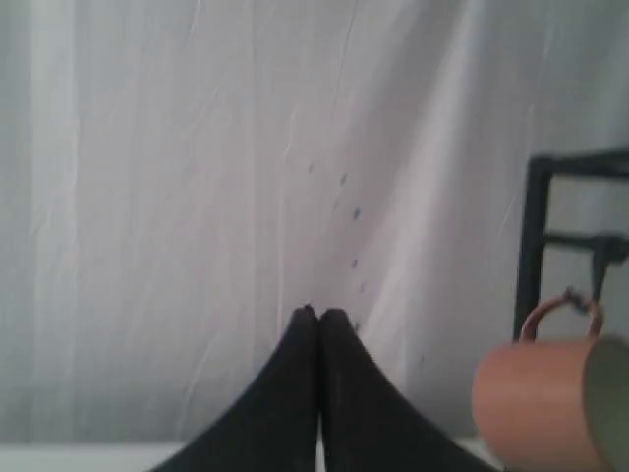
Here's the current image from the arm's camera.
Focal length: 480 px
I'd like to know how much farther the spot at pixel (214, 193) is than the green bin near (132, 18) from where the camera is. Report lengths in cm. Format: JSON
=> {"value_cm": null}
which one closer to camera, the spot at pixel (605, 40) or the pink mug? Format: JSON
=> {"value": "pink mug"}
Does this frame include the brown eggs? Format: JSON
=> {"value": false}
